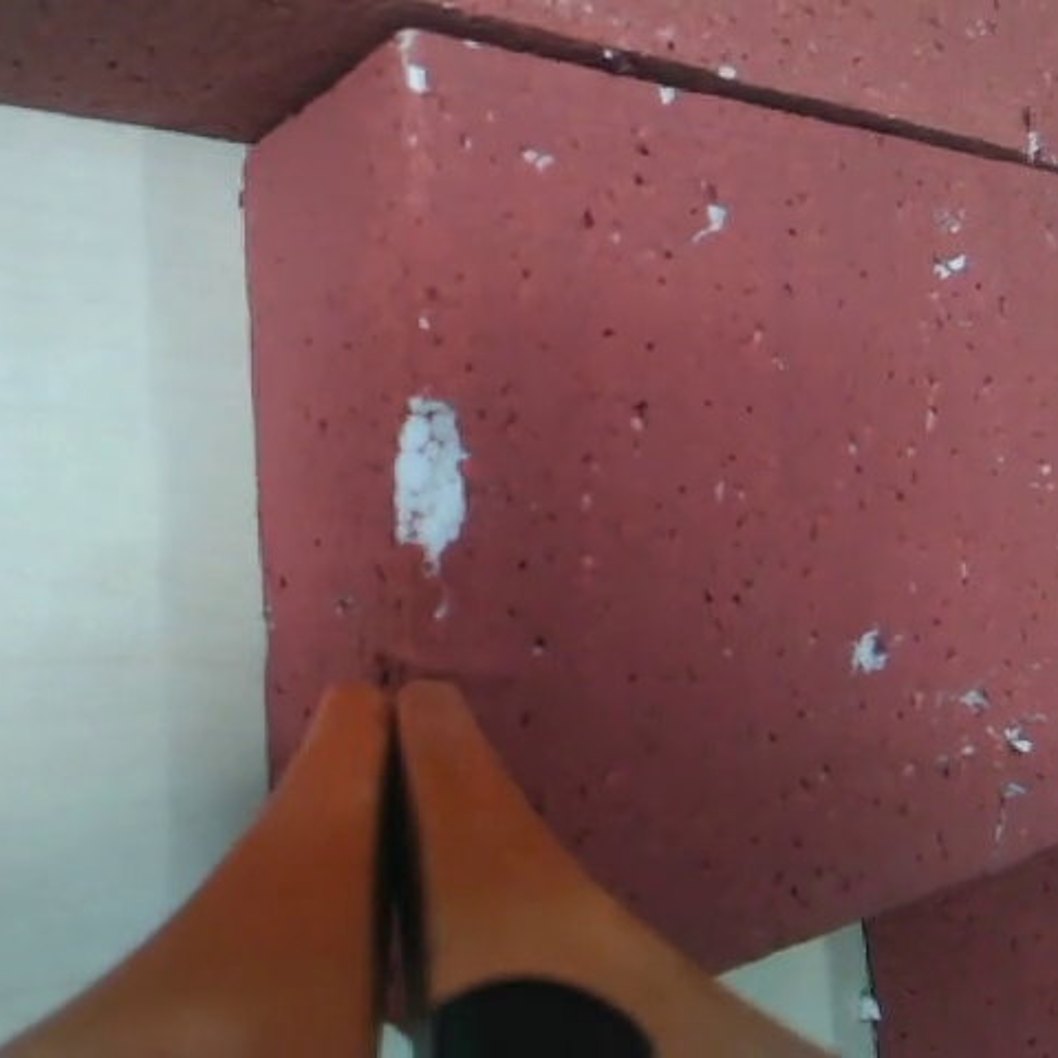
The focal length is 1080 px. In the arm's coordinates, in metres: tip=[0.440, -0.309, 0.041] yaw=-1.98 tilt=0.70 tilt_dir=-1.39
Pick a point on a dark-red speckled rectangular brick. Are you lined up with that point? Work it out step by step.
Dark-red speckled rectangular brick: pixel (752, 362)
Going straight down, the gripper lands at: (215, 705)
Gap right in the image: about 0.052 m
Gap up in the image: about 0.048 m
Image right, in the arm's axes = (cos(yaw), sin(yaw)) = (cos(-1.98), sin(-1.98)) = (-0.398, -0.917)
Image up, in the arm's axes = (-sin(yaw), cos(yaw)) = (0.917, -0.398)
Move = gap right * image right + gap up * image up = 0.052 * (-0.398, -0.917) + 0.048 * (0.917, -0.398) = (0.023, -0.067) m
Goal = tip + move = (0.440, -0.309) + (0.023, -0.067) = (0.463, -0.376) m
Length of the move = sqrt(0.023^2 + (-0.067)^2) = 0.071 m
Lined up (within 0.02 m)? 0.071 >= 0.02, so no
